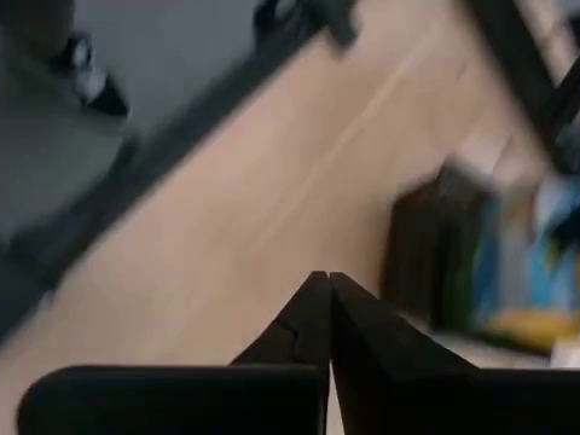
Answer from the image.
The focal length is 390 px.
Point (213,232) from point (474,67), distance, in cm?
31.0 cm.

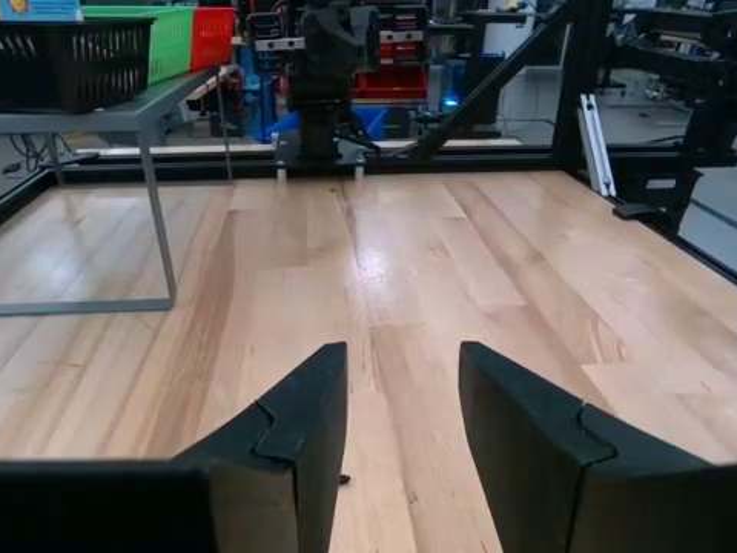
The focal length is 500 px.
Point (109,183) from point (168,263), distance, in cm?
36.0 cm.

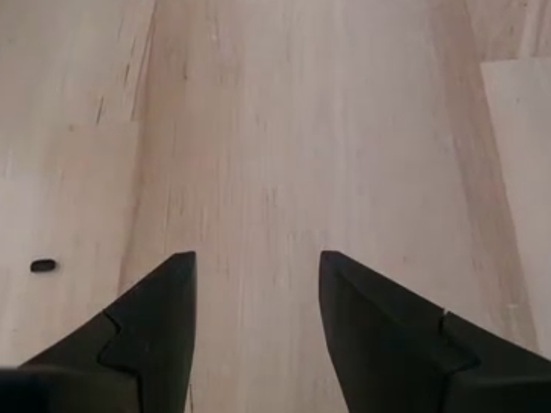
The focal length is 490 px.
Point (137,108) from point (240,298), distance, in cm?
9.8 cm.

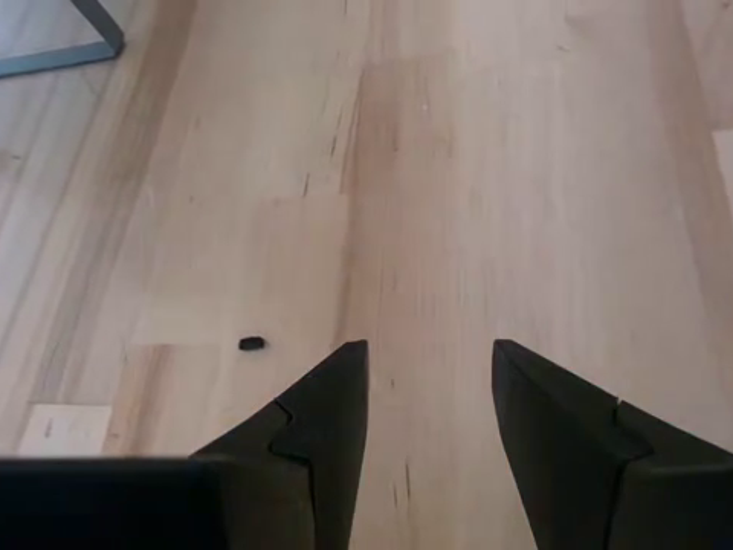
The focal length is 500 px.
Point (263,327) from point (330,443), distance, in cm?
13.3 cm.

